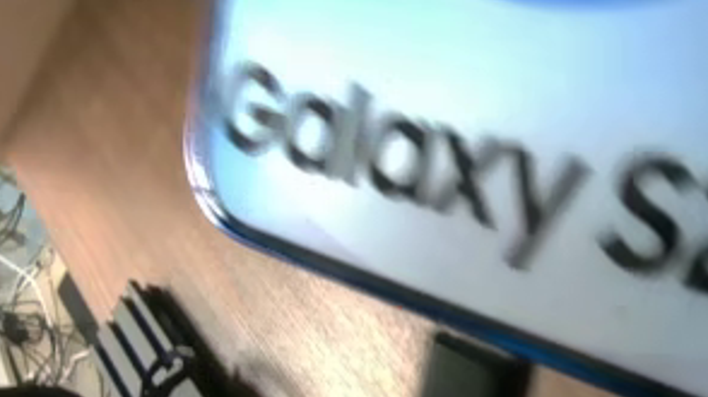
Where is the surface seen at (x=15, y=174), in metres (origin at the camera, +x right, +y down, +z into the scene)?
(-0.311, -0.020, 0.790)

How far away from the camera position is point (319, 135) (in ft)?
0.24

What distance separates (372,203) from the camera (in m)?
0.07

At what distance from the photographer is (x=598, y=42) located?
5.8 cm

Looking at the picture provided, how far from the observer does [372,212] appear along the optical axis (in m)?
0.07

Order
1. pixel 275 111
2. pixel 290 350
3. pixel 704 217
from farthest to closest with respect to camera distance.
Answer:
pixel 290 350
pixel 275 111
pixel 704 217

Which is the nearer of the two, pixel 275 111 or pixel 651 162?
pixel 651 162

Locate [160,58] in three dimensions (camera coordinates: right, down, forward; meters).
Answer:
(-0.148, -0.108, 0.656)

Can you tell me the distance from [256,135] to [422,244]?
0.074 ft

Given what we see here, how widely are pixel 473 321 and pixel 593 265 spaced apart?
0.01m

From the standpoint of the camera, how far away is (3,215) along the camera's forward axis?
2628 mm

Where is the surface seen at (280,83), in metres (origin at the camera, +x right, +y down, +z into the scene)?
(-0.007, -0.011, 0.078)

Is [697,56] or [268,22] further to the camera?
[268,22]

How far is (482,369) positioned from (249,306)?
42.5 cm

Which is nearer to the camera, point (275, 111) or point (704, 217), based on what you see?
point (704, 217)

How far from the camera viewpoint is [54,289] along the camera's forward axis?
8.480 feet

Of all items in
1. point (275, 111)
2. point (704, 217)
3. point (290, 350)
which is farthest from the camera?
point (290, 350)

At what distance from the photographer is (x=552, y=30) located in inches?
2.37

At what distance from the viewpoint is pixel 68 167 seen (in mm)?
714

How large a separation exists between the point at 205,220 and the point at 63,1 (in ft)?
1.23

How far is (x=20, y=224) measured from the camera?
8.700 feet
